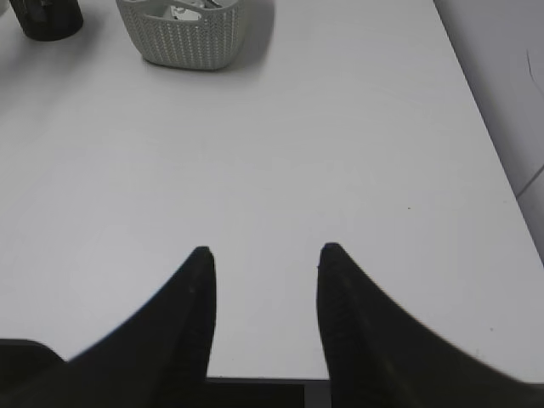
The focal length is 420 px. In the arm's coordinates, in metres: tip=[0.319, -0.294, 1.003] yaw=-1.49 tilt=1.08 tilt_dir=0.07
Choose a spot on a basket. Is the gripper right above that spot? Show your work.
Basket: pixel (205, 42)
Where the gripper would land: below the image
Offset right in the image ≈ -0.064 m
Offset up in the image ≈ 0.375 m
Image right, in the arm's axes = (cos(yaw), sin(yaw)) = (cos(-1.49), sin(-1.49)) = (0.081, -0.997)
Image up, in the arm's axes = (-sin(yaw), cos(yaw)) = (0.997, 0.081)
Move = offset right · image right + offset up · image up = -0.064 · (0.081, -0.997) + 0.375 · (0.997, 0.081) = (0.369, 0.094) m
Goal = tip + move = (0.319, -0.294) + (0.369, 0.094) = (0.688, -0.200) m
Length of the move = √(0.369² + 0.094²) = 0.381 m
Lined up (within 0.02 m)? 0.381 ≥ 0.02, so no
